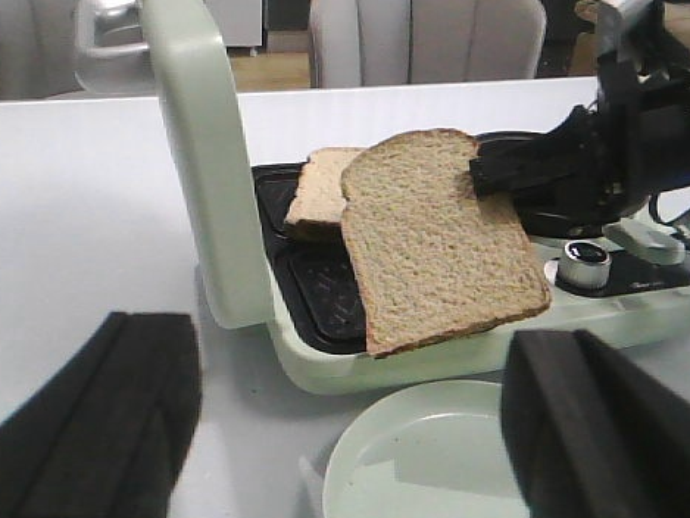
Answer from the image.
The estimated depth of point (580, 512) from the camera is eight centimetres.
The estimated depth of point (405, 115) from the camera is ninety centimetres.
The estimated depth of point (412, 187) from the camera is forty-four centimetres.
The estimated depth of point (108, 462) from the camera is eight centimetres.
The estimated depth of point (636, 323) from the camera is forty-nine centimetres.
The estimated depth of point (452, 224) from the camera is forty-two centimetres.
